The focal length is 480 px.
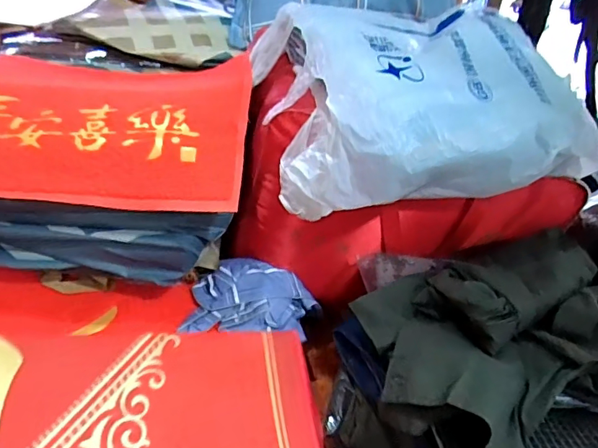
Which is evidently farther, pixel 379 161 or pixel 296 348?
pixel 379 161

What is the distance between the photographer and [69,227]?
2.542ft

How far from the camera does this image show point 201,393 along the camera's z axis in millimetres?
478

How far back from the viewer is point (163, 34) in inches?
46.17

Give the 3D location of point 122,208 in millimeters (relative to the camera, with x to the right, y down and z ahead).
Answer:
(-276, -25, 748)

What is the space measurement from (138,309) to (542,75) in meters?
0.787

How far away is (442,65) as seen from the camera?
0.722m

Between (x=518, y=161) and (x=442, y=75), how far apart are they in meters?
0.169

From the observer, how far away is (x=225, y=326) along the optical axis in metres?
0.849

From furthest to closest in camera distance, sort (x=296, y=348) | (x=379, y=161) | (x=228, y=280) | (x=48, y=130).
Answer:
(x=228, y=280) > (x=48, y=130) > (x=379, y=161) > (x=296, y=348)

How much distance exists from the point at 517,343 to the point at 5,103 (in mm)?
857

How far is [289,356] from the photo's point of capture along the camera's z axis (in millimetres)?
531

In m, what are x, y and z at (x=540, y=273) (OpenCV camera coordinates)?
(0.359, 0.074, 0.702)

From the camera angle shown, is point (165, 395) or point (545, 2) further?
point (545, 2)

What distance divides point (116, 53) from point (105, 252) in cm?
59.7

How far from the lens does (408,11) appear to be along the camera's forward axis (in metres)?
1.191

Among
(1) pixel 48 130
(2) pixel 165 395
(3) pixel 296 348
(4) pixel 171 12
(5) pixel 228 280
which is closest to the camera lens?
(2) pixel 165 395

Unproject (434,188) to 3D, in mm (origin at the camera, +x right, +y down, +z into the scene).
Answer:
(209, -55, 729)

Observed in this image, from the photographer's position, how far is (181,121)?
0.790 m

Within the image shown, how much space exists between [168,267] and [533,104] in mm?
636

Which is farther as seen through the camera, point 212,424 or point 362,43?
point 362,43

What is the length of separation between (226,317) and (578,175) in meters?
0.664

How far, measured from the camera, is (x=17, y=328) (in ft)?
2.552
